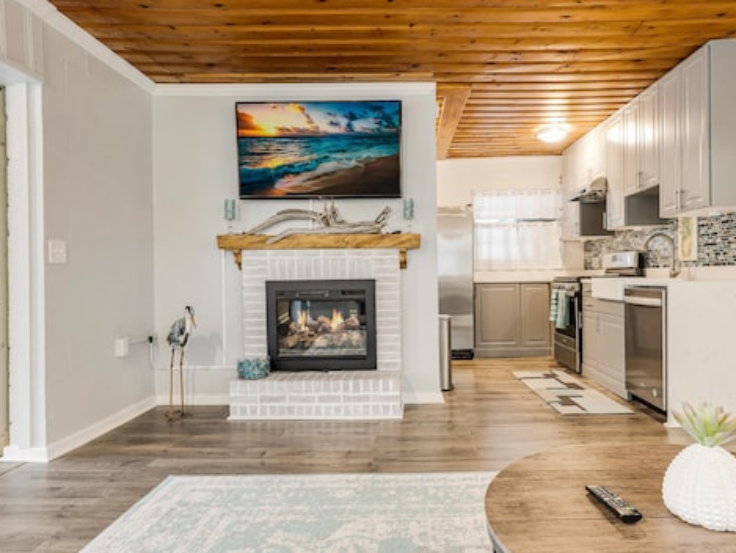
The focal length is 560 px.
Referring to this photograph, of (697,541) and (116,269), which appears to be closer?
(697,541)

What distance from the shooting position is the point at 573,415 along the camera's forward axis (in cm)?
399

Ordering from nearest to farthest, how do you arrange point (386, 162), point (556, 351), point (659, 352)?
point (659, 352) → point (386, 162) → point (556, 351)

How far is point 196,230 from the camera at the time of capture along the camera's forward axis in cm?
470

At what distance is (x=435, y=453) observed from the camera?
3.20m

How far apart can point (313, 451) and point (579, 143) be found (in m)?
5.02

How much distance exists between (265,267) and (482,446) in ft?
7.42

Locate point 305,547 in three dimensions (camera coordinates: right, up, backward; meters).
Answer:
(-0.23, -1.00, -2.06)

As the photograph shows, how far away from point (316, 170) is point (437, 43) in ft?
4.45

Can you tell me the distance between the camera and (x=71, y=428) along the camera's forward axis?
137 inches

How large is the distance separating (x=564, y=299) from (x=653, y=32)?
9.38ft

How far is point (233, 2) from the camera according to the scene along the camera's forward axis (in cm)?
331

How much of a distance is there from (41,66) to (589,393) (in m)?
4.59

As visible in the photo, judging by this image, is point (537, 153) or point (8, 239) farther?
point (537, 153)

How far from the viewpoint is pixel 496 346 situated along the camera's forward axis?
706 centimetres

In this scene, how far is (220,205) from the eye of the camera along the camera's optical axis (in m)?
4.70

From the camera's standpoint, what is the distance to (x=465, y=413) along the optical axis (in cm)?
412

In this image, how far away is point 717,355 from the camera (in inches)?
141

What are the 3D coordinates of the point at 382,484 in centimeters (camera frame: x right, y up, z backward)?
(7, -101, -269)

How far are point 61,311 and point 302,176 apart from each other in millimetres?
1998

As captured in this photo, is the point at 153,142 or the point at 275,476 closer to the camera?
the point at 275,476

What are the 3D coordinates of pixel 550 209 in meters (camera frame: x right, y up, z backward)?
(2.42, 0.88, -7.38)

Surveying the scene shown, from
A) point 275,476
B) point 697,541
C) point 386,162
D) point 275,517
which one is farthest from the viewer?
point 386,162
